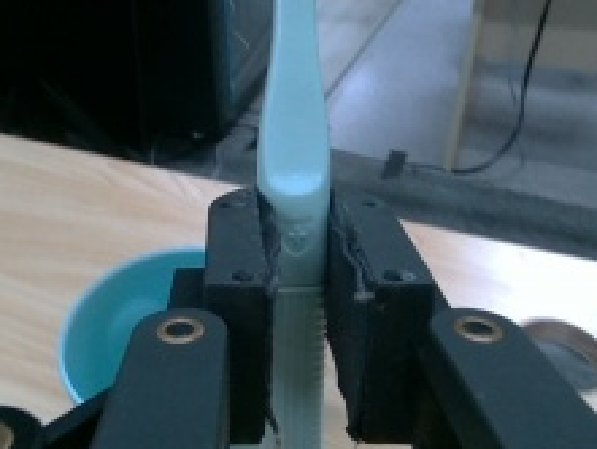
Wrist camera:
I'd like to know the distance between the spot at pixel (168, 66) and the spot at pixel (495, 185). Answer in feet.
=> 2.9 feet
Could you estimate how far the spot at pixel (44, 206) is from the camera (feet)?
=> 1.4 feet
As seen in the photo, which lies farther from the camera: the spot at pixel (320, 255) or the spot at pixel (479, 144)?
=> the spot at pixel (479, 144)
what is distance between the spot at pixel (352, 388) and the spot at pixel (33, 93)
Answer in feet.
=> 4.7 feet
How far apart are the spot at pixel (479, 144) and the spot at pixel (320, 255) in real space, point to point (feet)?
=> 5.5 feet
